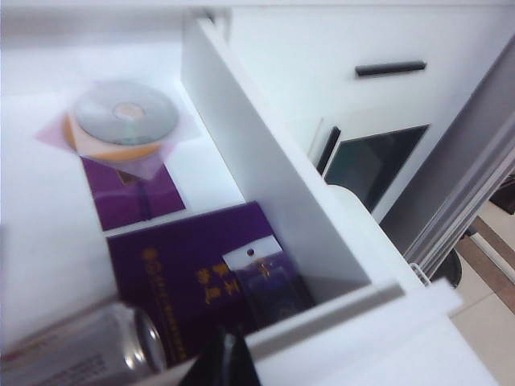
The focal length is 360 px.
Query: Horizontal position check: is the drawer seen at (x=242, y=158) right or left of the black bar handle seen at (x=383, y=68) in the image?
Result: left
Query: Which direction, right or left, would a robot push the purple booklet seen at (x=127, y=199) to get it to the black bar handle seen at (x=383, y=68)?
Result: right
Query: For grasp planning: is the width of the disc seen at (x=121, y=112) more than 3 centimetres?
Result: Yes.
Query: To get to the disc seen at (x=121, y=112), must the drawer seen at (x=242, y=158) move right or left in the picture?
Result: left
